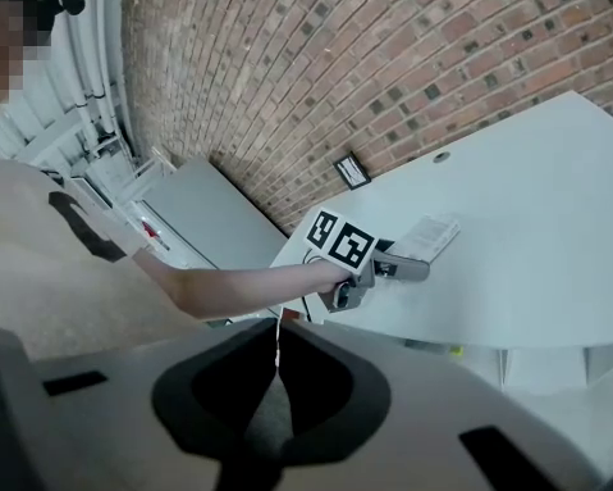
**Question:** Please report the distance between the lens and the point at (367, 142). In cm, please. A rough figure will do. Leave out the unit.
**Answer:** 69

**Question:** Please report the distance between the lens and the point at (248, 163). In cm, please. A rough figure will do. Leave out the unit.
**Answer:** 109

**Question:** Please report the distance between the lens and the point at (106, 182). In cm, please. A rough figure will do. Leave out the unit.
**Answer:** 167

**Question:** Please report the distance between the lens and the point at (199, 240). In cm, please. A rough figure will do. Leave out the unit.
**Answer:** 105

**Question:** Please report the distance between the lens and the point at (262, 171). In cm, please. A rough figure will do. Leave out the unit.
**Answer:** 109

